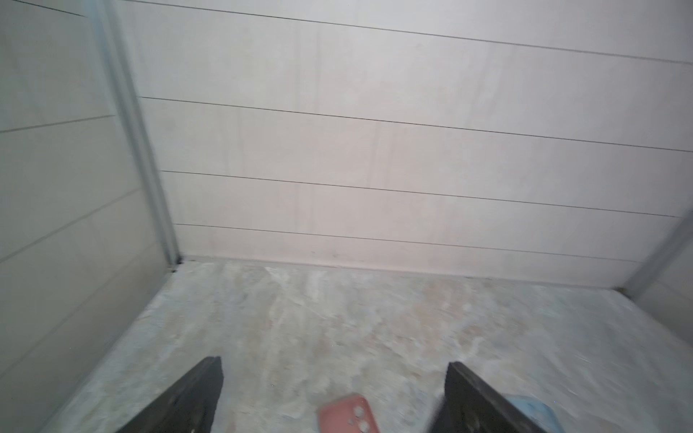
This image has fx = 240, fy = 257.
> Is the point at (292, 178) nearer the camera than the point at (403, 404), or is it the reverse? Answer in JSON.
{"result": "point at (403, 404)"}
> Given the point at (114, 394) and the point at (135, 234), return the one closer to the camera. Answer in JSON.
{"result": "point at (114, 394)"}
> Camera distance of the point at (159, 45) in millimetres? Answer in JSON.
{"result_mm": 410}
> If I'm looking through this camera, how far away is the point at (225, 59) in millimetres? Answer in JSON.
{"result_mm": 418}
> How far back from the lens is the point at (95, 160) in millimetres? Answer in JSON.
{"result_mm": 384}
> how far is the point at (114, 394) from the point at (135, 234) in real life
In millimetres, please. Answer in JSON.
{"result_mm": 262}
